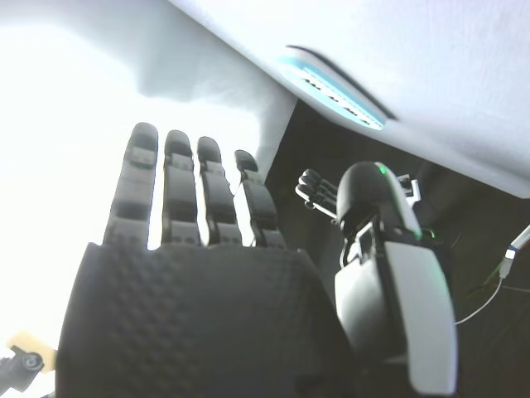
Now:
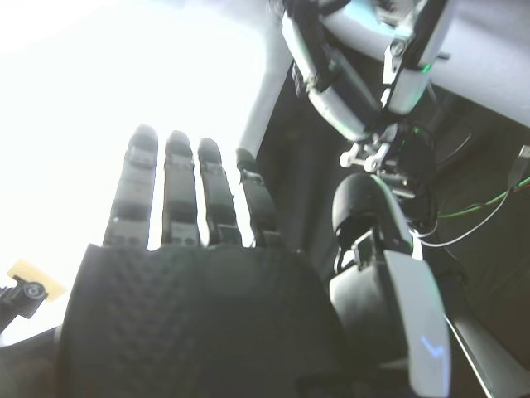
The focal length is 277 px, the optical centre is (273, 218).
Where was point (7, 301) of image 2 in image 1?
[3, 373]
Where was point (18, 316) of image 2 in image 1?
[11, 388]
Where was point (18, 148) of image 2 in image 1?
[28, 217]
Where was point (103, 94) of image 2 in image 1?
[113, 169]
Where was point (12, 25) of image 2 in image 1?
[39, 113]
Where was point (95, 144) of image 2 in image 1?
[100, 213]
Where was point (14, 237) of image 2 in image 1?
[9, 304]
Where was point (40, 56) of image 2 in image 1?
[60, 138]
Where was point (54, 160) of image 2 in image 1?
[59, 228]
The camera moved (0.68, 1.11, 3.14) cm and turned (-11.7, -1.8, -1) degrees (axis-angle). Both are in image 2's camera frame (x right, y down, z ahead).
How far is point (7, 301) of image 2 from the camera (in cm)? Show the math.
Match in image 1: (3, 373)
Lens distortion: too large to triangulate
Depth ≈ 31.3 cm
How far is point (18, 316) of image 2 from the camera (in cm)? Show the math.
Match in image 1: (11, 388)
Lens distortion: too large to triangulate
Depth ≈ 32.0 cm
